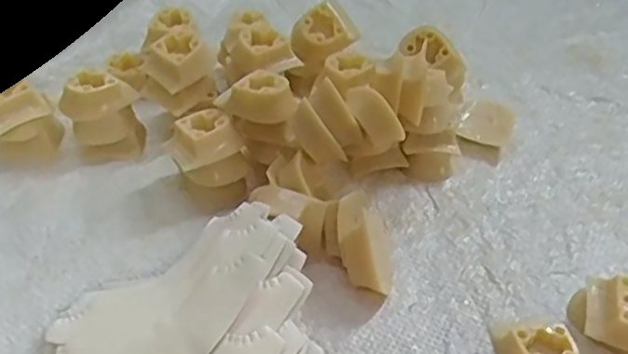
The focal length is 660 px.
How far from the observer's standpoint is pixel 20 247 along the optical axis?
0.37 meters

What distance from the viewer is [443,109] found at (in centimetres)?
45.1

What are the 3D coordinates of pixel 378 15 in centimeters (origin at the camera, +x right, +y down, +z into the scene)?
(6.0, -15.1, 61.5)

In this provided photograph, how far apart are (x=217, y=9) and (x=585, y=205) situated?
0.35m

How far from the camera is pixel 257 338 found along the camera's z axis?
302 millimetres

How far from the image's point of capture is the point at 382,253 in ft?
1.25

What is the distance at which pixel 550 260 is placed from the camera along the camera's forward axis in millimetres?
400

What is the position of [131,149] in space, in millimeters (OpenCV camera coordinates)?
(-123, -18, 444)

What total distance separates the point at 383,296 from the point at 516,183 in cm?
15.0

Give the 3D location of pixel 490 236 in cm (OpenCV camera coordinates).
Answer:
(11.0, 3.7, 41.1)

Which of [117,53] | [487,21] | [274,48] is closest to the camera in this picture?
[274,48]

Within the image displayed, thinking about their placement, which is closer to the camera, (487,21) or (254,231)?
(254,231)

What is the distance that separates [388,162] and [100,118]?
0.19 m

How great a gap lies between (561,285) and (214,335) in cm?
20.8

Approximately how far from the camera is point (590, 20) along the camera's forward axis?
631 mm

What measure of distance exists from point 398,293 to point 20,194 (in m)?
0.24

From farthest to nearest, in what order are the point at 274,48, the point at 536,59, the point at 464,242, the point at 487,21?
the point at 487,21, the point at 536,59, the point at 274,48, the point at 464,242

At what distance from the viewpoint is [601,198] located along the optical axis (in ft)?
1.47

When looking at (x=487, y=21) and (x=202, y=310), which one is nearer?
(x=202, y=310)

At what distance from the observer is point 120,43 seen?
521 millimetres

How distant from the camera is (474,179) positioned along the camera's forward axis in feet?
1.48

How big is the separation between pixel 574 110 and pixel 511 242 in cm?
17.2

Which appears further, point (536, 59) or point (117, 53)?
point (536, 59)
